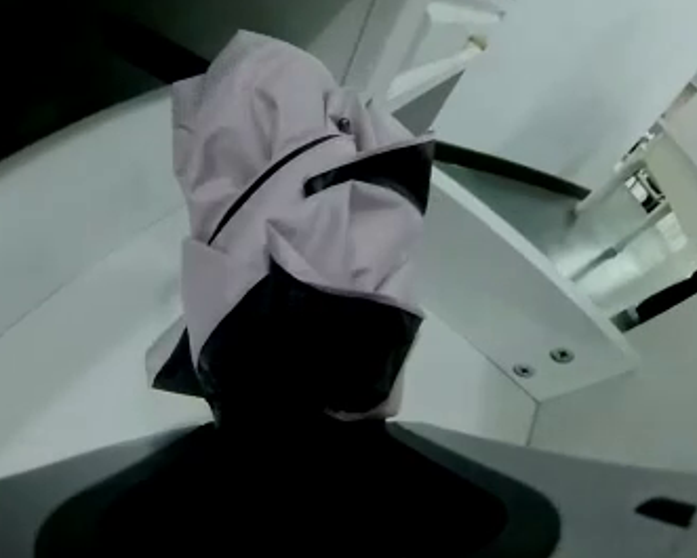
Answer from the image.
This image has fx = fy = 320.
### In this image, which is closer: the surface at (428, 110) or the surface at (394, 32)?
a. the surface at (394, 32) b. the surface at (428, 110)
a

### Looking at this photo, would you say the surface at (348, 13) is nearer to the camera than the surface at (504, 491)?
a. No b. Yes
a

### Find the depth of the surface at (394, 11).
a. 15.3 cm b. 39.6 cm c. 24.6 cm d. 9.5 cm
a

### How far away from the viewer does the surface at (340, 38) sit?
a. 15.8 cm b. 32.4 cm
a

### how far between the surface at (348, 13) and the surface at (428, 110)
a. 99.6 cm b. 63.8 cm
b

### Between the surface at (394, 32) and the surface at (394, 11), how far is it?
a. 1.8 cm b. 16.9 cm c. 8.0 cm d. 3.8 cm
a

